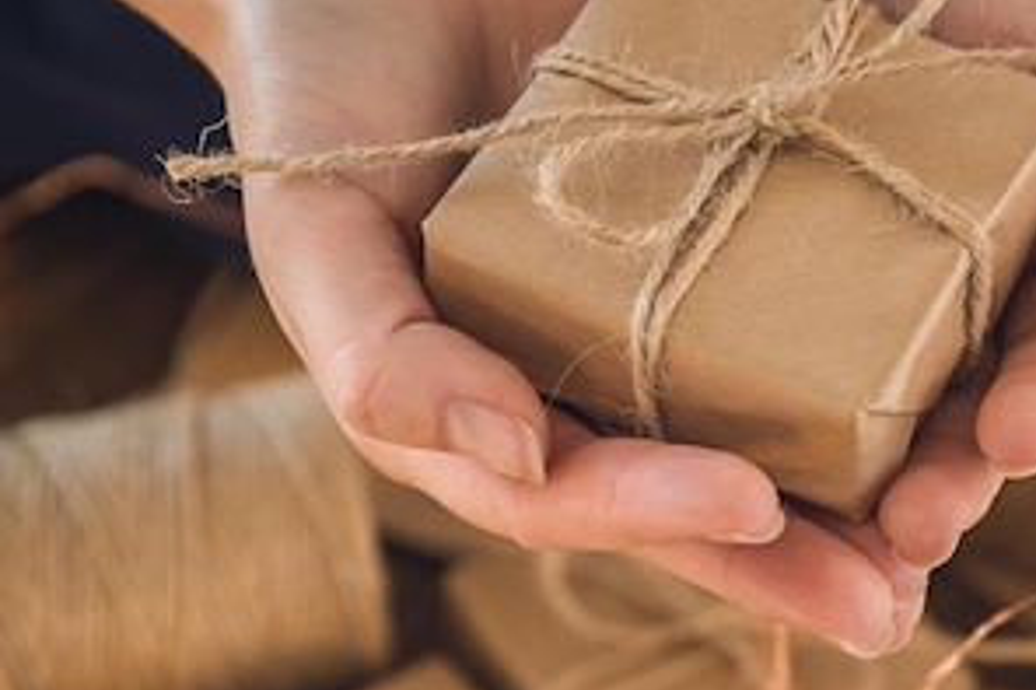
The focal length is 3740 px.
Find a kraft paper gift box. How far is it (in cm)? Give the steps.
Location: (768, 225)
Endpoints: (432, 225), (1034, 232)
Apparent span = √((1034 - 432)² + (232 - 225)²) = 602 px
Physical span ≈ 11.2 cm
Distance from the camera = focal length · physical span / apparent span = 3740 · 11.2 / 602 = 69.6 cm
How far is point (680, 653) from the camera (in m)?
0.881
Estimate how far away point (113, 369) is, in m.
0.980
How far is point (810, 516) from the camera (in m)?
0.728
